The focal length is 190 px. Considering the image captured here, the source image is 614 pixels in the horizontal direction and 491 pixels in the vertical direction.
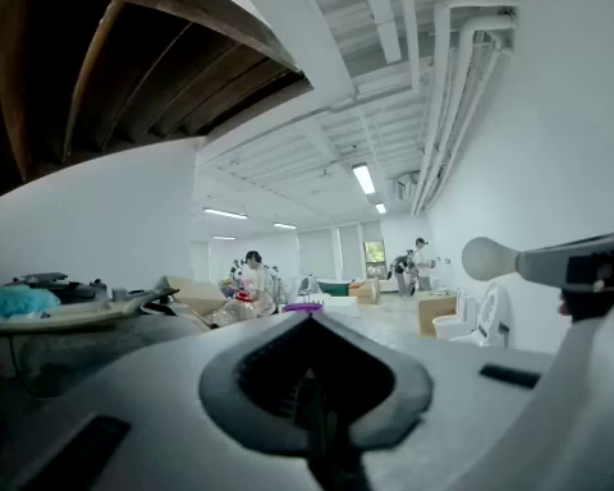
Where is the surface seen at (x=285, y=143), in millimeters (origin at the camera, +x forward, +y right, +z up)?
(2137, -263, 1234)

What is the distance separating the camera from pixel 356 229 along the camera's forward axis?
5.601 m

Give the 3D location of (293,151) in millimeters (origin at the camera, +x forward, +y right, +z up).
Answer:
(2323, -180, 1224)

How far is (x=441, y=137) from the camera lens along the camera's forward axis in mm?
1564

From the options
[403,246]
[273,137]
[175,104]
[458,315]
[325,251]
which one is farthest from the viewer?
[325,251]

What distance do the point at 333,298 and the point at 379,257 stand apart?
7.273 ft

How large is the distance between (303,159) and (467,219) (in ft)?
8.130

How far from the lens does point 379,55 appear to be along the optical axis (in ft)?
2.989

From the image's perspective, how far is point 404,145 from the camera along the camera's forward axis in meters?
2.270

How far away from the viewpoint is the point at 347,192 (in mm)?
4094

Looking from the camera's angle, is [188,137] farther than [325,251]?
No

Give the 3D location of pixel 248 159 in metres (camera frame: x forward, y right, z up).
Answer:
(2.412, -0.807, 1.169)

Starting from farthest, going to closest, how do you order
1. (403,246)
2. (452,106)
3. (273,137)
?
(403,246) > (273,137) > (452,106)

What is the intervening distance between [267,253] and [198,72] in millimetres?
5418

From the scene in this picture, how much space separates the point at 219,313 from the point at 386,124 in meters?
2.454

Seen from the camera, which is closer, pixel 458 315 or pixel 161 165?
pixel 161 165

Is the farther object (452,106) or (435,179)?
(435,179)

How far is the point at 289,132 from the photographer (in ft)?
6.273

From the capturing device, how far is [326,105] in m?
1.261

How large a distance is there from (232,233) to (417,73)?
578.6cm

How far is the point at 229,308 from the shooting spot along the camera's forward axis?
4.148 ft

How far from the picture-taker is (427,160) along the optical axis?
2016mm

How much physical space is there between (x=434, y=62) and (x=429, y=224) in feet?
15.813
